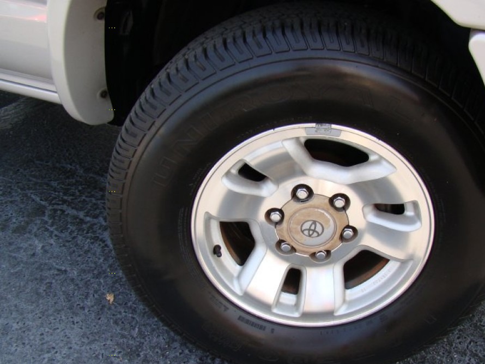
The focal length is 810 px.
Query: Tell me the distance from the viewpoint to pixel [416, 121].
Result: 122.1 cm
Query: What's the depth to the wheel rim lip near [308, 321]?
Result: 141.4 cm
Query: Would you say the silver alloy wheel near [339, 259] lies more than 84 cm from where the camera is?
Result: yep
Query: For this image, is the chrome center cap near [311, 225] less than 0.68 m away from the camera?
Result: nope
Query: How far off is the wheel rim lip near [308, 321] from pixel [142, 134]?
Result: 43.3 cm
